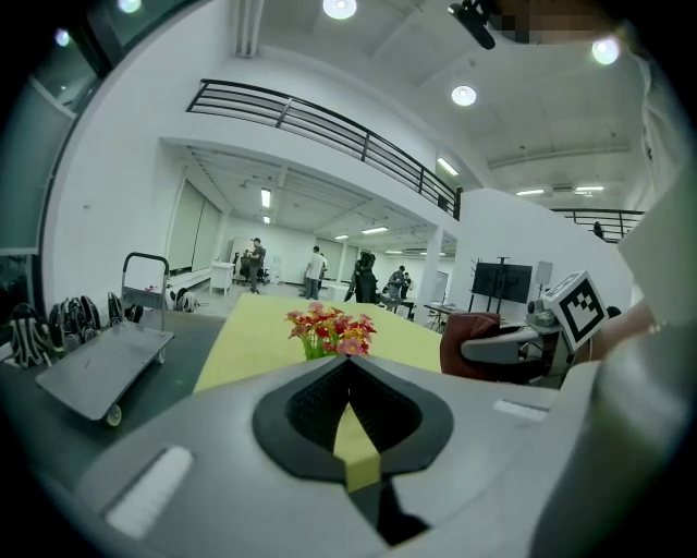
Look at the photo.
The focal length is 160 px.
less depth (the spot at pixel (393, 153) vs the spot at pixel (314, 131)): the spot at pixel (314, 131)
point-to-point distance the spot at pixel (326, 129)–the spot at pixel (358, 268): 8 ft
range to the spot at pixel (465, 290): 11 ft
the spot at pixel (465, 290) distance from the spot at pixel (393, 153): 11 ft
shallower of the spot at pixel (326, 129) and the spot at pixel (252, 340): the spot at pixel (252, 340)
